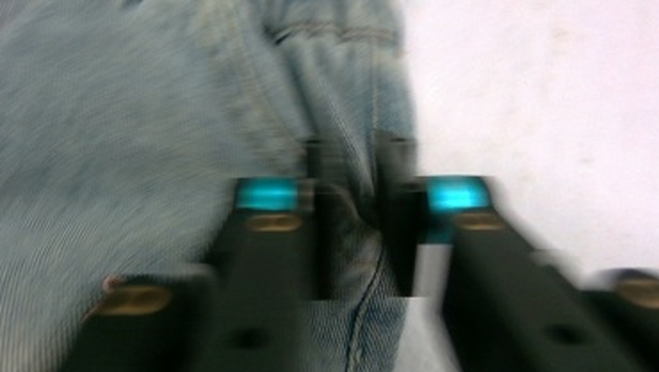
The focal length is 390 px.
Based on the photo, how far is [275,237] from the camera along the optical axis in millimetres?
71

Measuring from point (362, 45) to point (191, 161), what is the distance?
0.233ft

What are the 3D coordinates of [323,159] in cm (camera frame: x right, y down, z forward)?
(-0.2, -0.7, 9.7)

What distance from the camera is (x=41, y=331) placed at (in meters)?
0.099

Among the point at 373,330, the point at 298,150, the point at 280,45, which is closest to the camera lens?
the point at 373,330

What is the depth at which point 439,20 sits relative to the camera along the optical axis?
0.162m

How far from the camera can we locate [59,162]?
0.405 ft

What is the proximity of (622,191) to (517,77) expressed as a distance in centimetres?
5.4

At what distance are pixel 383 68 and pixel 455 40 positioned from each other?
44 millimetres

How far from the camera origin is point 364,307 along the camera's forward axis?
0.325ft

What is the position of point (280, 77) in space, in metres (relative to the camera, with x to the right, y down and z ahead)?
(-0.017, -0.037, 0.133)

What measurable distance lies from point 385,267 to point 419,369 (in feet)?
0.093

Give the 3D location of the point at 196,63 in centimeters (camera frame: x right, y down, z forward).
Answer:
(-4.7, -4.4, 13.6)

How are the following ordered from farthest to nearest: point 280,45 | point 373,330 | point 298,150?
1. point 280,45
2. point 298,150
3. point 373,330

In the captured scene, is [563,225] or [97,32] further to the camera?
[97,32]

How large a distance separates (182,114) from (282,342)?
0.326 ft

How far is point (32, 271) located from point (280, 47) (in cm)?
10.4

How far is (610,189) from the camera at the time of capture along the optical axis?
0.426 ft

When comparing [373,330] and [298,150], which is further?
[298,150]

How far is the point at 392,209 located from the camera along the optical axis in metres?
0.086

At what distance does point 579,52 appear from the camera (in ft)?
0.502

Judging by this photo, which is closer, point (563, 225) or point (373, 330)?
point (373, 330)

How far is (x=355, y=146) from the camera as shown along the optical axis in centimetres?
11.6
